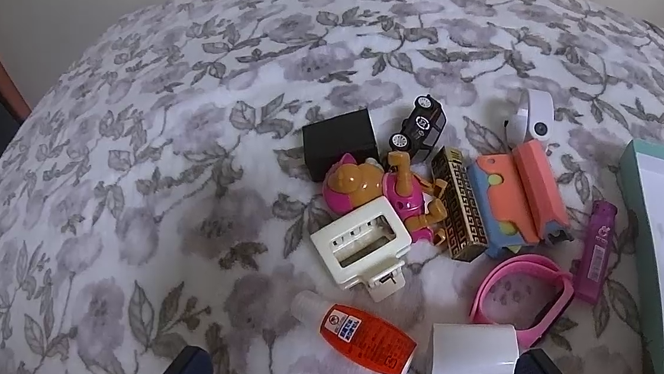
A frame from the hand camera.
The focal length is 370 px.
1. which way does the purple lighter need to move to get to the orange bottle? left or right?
left
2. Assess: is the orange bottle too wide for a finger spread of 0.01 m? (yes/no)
yes
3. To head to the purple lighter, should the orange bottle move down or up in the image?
up
